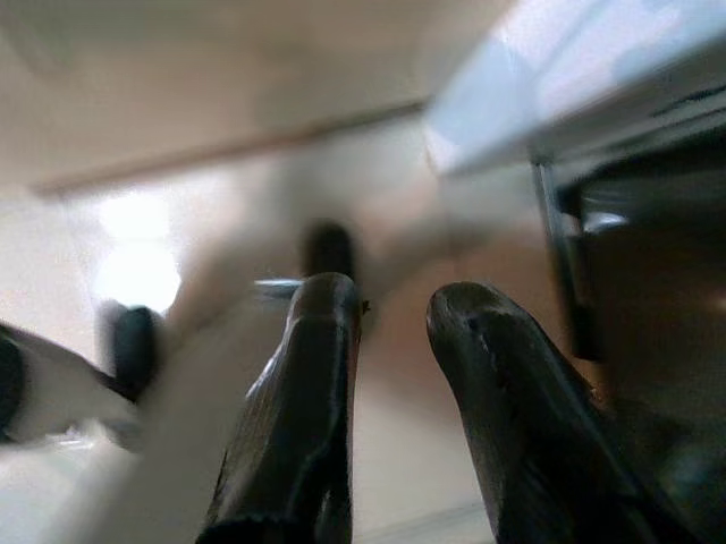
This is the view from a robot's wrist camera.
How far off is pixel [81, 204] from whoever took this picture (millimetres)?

615 mm

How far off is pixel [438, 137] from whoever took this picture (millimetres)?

591 mm

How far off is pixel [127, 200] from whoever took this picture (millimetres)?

616 mm

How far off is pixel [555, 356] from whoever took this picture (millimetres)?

66 mm

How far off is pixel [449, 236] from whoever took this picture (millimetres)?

654 mm

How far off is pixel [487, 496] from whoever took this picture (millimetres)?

70 mm

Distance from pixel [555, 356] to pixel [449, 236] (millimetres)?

598 mm

